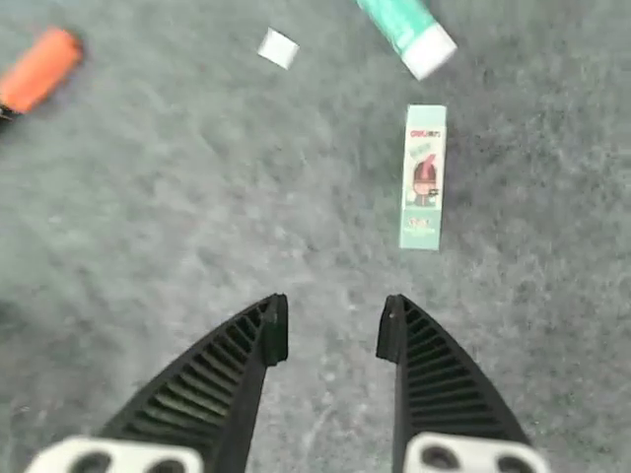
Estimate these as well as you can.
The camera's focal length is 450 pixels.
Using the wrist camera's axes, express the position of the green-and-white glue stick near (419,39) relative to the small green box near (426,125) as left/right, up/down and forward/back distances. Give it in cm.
left 0.3, then up 3.4, then back 0.0
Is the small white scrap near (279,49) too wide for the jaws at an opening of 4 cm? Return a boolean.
false
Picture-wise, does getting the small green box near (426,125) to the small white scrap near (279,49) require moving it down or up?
up
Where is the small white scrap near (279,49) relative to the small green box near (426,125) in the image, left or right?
left
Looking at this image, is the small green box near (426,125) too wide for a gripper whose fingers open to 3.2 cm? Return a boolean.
false
